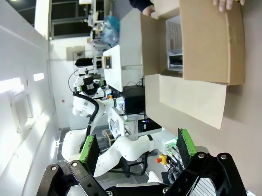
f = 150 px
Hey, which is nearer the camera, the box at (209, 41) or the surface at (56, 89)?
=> the box at (209, 41)
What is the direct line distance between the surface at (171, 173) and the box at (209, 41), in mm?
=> 960 mm
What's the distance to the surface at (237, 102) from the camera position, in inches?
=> 15.4 in
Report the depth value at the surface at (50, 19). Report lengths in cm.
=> 436.3 cm
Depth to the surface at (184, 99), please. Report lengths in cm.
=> 50.0 cm
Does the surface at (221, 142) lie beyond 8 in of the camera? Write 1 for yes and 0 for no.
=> 1
